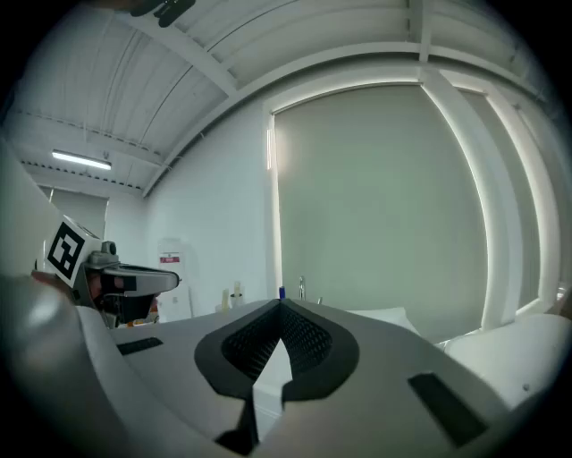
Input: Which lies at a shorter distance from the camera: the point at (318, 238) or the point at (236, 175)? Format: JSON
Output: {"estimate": "point at (318, 238)"}
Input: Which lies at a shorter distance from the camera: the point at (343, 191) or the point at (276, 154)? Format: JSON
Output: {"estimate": "point at (343, 191)"}
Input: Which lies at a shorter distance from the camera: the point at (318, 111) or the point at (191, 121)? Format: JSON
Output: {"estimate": "point at (318, 111)"}
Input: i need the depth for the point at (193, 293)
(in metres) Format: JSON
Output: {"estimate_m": 1.149}
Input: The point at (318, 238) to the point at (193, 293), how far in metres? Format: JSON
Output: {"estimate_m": 1.321}
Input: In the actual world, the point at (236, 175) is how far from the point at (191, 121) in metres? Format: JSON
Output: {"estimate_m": 1.338}
